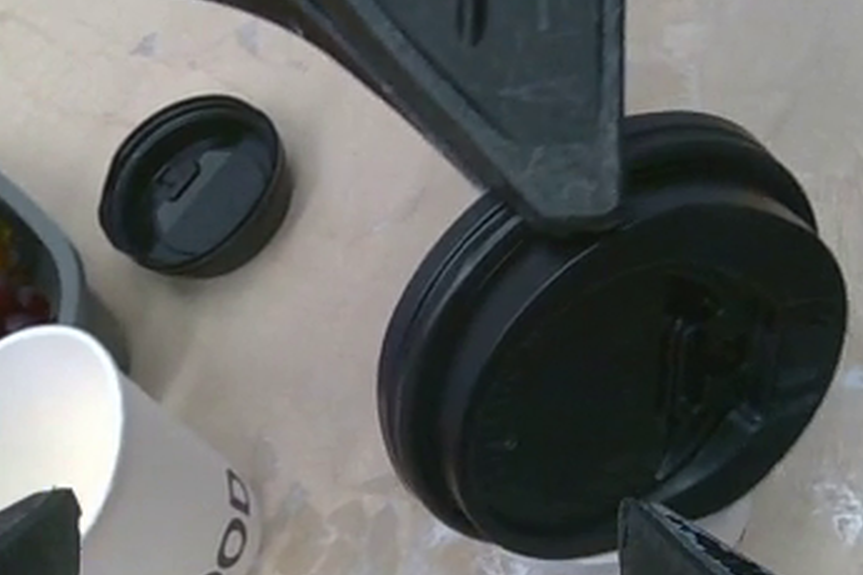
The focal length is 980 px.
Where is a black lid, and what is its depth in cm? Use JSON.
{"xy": [196, 196], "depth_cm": 46.1}
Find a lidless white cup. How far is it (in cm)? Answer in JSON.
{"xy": [41, 411], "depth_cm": 34.7}
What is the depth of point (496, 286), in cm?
15.1
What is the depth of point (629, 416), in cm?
17.3
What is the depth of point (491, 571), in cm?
35.0
